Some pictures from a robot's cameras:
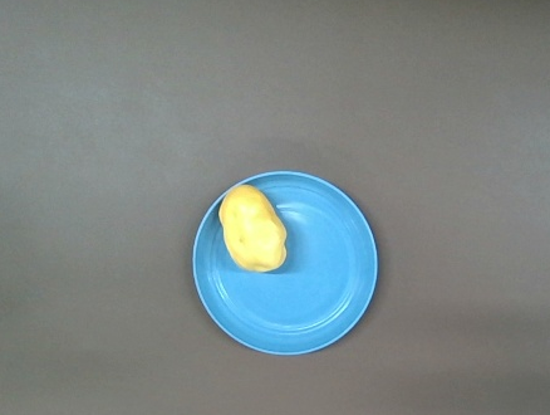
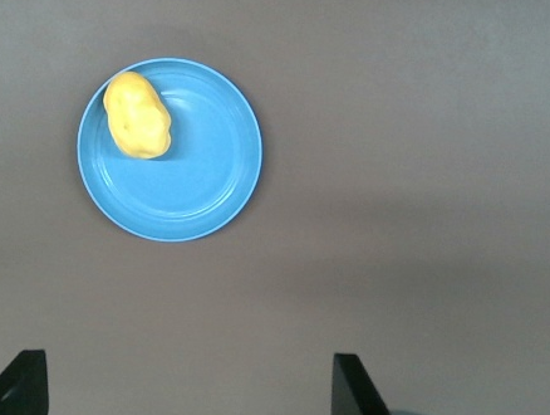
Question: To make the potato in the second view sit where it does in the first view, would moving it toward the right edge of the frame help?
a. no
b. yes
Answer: b

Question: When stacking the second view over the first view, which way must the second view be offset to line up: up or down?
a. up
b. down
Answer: b

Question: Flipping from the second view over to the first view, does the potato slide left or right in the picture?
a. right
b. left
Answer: a

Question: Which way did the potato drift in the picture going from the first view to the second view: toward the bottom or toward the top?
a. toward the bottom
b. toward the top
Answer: b

